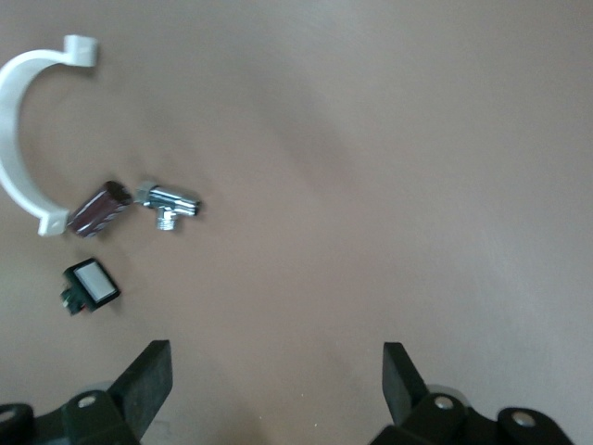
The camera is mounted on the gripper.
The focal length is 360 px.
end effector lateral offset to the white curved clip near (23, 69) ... 0.255 m left
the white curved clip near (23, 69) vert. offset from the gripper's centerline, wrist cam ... 0.197 m up
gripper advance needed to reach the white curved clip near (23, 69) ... 0.196 m
